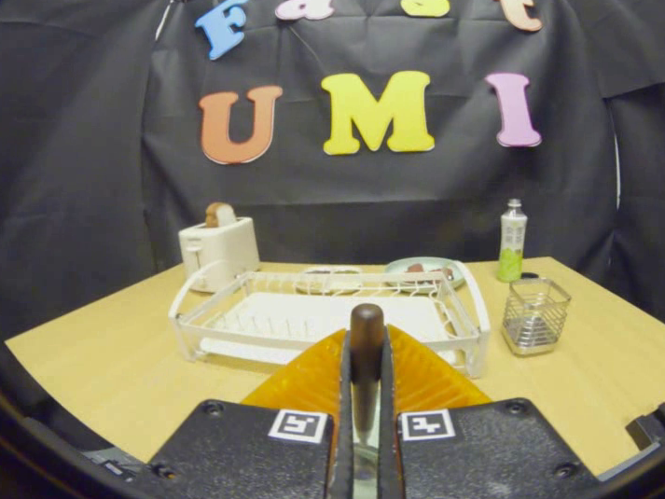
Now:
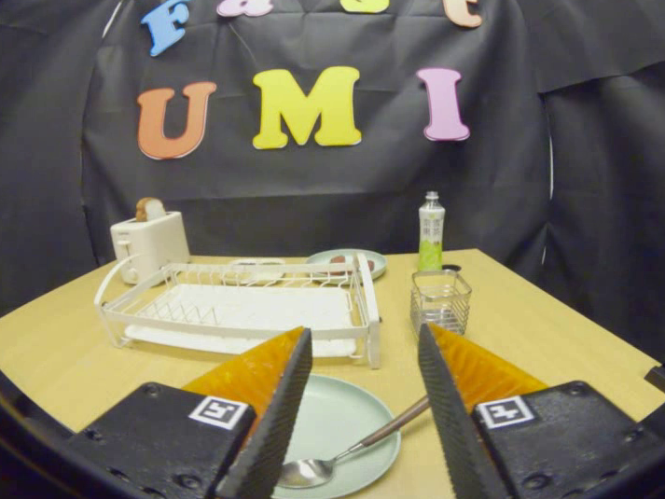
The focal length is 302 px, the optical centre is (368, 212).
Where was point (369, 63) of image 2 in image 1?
[438, 68]
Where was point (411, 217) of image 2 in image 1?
[489, 225]
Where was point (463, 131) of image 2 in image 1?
[535, 137]
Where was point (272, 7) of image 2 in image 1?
[333, 11]
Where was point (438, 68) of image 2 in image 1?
[506, 73]
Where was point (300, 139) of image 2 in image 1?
[373, 145]
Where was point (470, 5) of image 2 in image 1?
[528, 8]
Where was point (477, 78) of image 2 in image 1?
[544, 83]
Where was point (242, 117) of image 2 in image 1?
[312, 122]
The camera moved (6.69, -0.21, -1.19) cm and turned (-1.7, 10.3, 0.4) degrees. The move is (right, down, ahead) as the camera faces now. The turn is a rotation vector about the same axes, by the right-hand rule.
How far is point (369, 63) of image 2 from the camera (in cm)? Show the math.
Same point in image 1: (438, 68)
Lens distortion: too large to triangulate
Depth by eye ≈ 88.7 cm
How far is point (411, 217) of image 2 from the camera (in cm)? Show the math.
Same point in image 1: (489, 225)
Lens distortion: too large to triangulate
Depth by eye ≈ 95.3 cm
